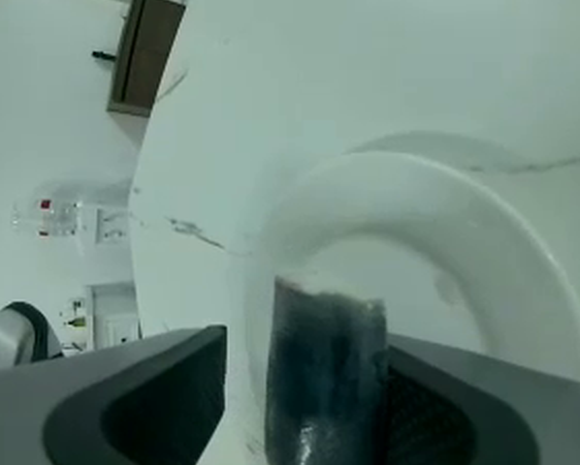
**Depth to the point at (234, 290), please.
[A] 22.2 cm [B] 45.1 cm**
[A] 22.2 cm

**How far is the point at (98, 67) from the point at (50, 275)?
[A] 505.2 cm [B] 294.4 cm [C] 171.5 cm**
[C] 171.5 cm

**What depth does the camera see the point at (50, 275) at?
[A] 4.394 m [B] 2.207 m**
[B] 2.207 m

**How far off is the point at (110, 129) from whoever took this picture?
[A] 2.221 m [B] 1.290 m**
[A] 2.221 m

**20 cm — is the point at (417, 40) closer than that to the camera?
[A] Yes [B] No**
[A] Yes

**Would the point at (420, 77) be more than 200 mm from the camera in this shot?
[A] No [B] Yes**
[A] No

